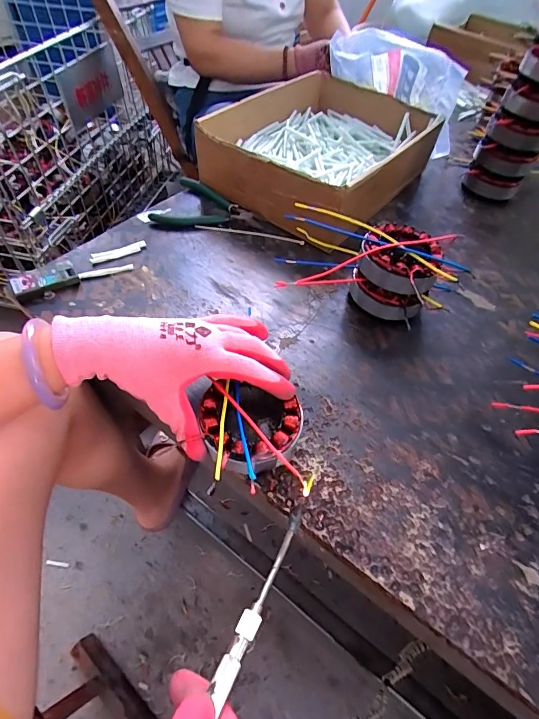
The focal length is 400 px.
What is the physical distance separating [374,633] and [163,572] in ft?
1.348

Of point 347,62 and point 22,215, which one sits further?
point 22,215

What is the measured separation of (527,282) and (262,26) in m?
0.834

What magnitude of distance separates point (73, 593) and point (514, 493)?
785 mm

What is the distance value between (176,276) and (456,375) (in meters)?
0.336

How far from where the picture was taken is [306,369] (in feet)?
1.331

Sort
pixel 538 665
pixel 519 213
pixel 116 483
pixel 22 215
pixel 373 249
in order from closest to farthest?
pixel 538 665 → pixel 373 249 → pixel 116 483 → pixel 519 213 → pixel 22 215

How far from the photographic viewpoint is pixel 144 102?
45.77 inches

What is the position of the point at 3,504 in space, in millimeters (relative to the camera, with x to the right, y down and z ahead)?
(-220, 120, 327)

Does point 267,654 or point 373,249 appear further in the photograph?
point 267,654

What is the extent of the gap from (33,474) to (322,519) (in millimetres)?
251

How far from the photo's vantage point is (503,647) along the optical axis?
27.2 centimetres

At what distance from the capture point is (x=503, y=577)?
0.984 feet

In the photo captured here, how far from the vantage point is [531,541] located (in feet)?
1.038

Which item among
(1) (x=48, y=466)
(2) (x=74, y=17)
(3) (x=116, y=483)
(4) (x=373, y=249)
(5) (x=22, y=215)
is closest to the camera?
(1) (x=48, y=466)

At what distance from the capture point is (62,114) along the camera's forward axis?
3.499 ft

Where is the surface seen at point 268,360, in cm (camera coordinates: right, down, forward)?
(-0.1, 0.1, 33.8)

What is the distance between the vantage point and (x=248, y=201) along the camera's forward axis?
54.5 centimetres

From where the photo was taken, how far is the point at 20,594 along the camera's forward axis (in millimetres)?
340

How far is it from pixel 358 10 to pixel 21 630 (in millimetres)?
2099

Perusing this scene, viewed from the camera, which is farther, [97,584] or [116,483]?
[97,584]

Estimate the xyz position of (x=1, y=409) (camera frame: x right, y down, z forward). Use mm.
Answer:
(-189, 35, 280)

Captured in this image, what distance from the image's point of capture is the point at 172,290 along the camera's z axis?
459 mm
